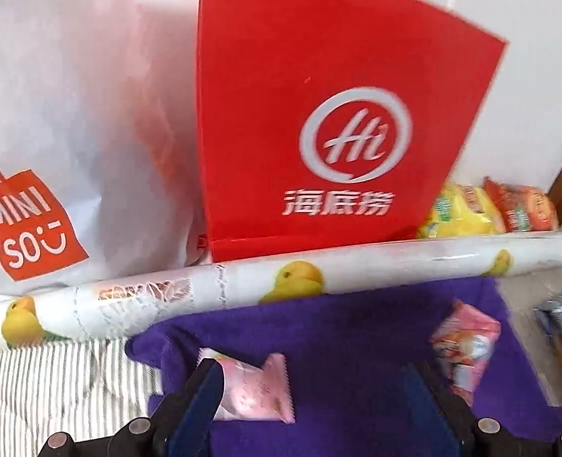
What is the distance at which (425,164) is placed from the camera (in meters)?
0.243

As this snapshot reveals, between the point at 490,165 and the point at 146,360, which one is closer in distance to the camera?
the point at 146,360

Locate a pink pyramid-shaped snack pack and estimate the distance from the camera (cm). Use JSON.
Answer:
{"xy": [465, 347], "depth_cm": 20.7}

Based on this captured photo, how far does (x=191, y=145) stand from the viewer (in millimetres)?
290

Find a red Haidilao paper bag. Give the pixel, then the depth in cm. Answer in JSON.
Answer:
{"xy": [329, 111], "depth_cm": 19.7}

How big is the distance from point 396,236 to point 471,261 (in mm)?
86

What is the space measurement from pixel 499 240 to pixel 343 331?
0.710ft

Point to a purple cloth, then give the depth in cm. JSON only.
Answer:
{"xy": [344, 387], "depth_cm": 22.3}

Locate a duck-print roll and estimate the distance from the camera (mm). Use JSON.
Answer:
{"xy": [269, 281], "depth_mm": 230}

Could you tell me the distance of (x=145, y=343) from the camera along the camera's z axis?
219mm

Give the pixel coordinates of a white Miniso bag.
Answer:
(28,136)

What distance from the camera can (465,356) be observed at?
0.204m

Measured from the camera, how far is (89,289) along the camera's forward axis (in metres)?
0.205

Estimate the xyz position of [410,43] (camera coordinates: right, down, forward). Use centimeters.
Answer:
(7.9, -12.8, 16.5)

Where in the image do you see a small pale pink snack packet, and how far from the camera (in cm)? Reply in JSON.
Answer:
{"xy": [254, 389], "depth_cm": 20.0}

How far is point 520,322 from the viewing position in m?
0.290

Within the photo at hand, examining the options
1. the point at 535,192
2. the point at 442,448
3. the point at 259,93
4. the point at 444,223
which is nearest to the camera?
the point at 442,448

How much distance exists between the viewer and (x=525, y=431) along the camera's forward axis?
0.557 feet

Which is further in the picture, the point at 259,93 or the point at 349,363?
the point at 349,363

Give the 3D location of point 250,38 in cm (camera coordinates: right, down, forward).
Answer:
(-2.0, -11.1, 15.4)

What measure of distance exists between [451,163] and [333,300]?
166 mm

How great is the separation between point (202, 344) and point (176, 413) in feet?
0.517

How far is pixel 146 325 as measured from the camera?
0.216 metres
